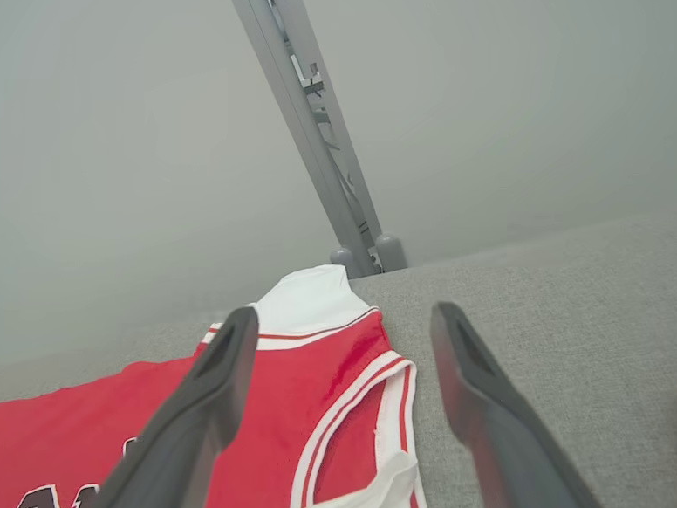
Q: Check which of the spot at 642,89 and the garment at 304,387 is farther from the camera.
A: the spot at 642,89
Q: between the spot at 0,277 and the spot at 555,146 which is further from camera
A: the spot at 0,277
Q: What distance separates the spot at 45,454 from the camera, in inches? Roughly is fine.
A: 12 in
Q: Of the spot at 341,350 and the spot at 412,116, which one is farther from the camera?
A: the spot at 412,116
Q: Quick one: depth of the spot at 153,317, in inches? Roughly is fine.
A: 32 in
Q: Measure how far the spot at 642,89 and the garment at 304,387 are from each other. Measure in inches. Roughly is fine.
A: 20 in
Q: Let me check the distance from the spot at 412,116 to the spot at 153,317. Measure in inches. Roughly is fine.
A: 23 in
Q: How far is the spot at 45,454 from the spot at 341,350, in inches? Roughly is fine.
A: 10 in
